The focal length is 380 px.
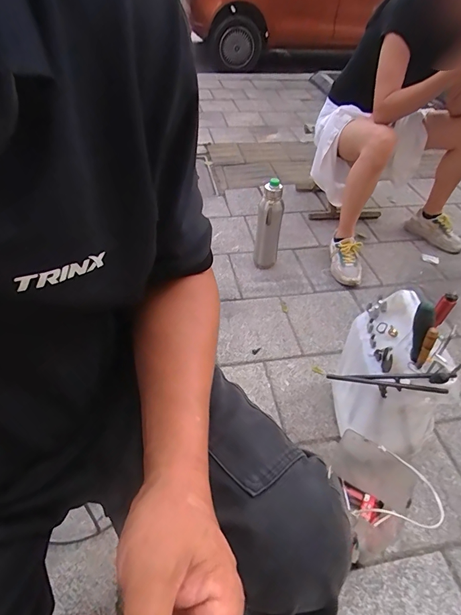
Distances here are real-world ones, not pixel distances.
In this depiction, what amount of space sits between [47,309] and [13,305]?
0.020 metres

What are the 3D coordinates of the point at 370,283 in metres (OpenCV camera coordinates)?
(0.473, -0.082, 1.283)

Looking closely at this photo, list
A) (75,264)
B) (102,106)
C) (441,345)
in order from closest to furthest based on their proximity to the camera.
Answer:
(102,106) → (75,264) → (441,345)

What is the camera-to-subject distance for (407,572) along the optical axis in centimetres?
71.3

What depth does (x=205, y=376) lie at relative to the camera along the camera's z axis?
34.4cm

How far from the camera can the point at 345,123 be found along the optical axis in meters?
1.196

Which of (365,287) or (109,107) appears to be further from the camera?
(365,287)

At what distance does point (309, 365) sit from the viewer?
1.036 meters

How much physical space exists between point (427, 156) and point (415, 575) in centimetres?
190.0

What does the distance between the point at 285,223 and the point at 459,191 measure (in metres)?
0.911

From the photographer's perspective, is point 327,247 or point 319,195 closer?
point 327,247

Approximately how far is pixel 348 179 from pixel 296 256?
309mm

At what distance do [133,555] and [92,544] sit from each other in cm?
63.0

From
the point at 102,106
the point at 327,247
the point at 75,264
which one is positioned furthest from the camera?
the point at 327,247

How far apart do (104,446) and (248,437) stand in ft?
0.566

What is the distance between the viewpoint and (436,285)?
1326 mm

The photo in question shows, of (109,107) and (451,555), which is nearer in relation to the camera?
(109,107)

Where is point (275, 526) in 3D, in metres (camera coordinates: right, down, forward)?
(0.034, 0.168, 0.292)

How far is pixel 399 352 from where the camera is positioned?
28.11 inches

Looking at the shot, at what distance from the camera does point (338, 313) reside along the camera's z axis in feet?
3.888

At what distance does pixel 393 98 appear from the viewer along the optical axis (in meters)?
1.069

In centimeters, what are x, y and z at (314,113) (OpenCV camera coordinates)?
(51.0, -117.7, 230.8)

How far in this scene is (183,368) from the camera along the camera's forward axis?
0.335 meters
